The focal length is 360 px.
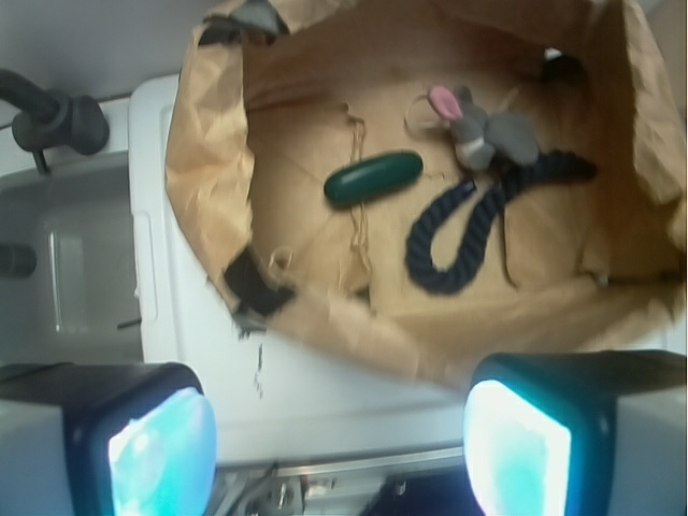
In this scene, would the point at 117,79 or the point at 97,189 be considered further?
the point at 97,189

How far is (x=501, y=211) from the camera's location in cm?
25.4

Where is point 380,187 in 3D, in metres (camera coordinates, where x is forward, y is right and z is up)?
(0.245, 0.037, 0.052)

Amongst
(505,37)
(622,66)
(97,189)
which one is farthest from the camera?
(97,189)

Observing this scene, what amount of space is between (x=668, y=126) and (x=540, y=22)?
9.5cm

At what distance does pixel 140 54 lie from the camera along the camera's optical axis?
0.251 metres

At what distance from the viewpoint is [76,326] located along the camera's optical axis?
0.344 m

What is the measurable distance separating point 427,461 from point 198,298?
20.3 cm

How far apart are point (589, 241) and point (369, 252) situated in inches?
6.16

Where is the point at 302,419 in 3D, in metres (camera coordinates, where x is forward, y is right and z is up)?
(0.253, -0.017, -0.113)

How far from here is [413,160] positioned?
24.6cm

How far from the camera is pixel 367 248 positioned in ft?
0.839

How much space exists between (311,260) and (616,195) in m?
0.213

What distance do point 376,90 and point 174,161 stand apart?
0.166 m

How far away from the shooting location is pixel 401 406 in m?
0.250

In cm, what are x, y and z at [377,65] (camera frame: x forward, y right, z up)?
(25.6, 3.8, 14.6)

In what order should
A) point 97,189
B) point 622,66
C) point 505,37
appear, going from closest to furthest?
point 622,66
point 505,37
point 97,189

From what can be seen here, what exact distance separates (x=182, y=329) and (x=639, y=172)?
0.296 metres

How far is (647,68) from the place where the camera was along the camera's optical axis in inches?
5.92

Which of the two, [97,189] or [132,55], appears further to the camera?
[97,189]

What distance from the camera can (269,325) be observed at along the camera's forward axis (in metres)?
0.154

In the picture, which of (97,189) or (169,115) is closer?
(169,115)

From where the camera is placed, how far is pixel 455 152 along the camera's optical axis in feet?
0.862
